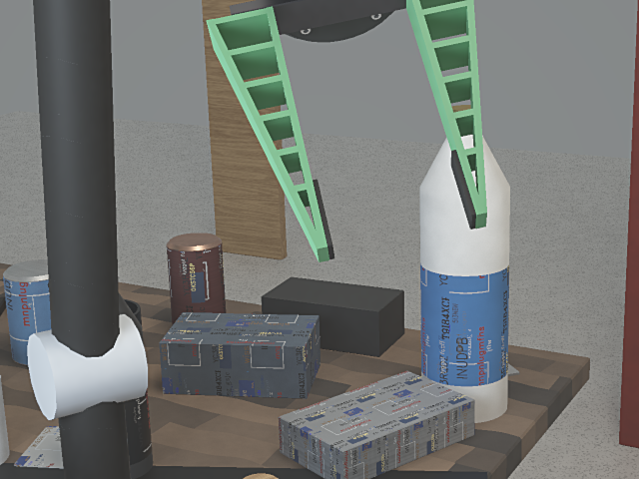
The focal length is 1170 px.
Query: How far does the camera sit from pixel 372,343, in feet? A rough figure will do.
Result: 4 ft
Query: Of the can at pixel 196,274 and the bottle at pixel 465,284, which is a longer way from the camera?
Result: the can
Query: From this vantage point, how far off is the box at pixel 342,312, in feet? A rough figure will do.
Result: 4 ft
